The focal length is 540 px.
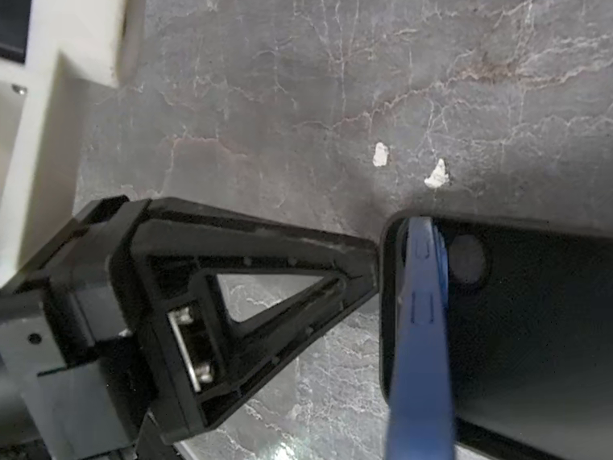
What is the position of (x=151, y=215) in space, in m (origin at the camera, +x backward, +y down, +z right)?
(-0.208, -0.004, -0.050)

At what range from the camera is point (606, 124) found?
0.469 feet

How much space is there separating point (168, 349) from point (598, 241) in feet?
0.438

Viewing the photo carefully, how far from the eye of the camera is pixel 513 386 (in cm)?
16.3

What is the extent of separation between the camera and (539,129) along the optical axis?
16.0 centimetres

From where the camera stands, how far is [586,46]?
0.148 metres

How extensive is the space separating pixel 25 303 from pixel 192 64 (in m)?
0.200

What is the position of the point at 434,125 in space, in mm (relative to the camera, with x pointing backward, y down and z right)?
(-193, -34, 46)

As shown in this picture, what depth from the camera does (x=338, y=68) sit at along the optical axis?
0.764ft

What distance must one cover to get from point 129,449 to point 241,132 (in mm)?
162

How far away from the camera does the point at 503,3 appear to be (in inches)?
6.67

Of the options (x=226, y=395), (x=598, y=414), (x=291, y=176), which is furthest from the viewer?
(x=291, y=176)

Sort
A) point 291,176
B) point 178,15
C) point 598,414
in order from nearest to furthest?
point 598,414
point 291,176
point 178,15

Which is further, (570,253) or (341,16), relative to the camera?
(341,16)

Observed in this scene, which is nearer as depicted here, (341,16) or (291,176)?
(341,16)

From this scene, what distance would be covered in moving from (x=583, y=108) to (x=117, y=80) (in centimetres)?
13.1

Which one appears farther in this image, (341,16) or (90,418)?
(341,16)

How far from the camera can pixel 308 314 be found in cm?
20.3

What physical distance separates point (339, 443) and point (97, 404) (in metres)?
0.115

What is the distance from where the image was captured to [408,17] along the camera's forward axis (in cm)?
20.2

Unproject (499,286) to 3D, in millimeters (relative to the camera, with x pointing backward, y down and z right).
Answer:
(-167, 17, 63)

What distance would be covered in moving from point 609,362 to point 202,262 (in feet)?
0.416

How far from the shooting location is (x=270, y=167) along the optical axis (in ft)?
0.900
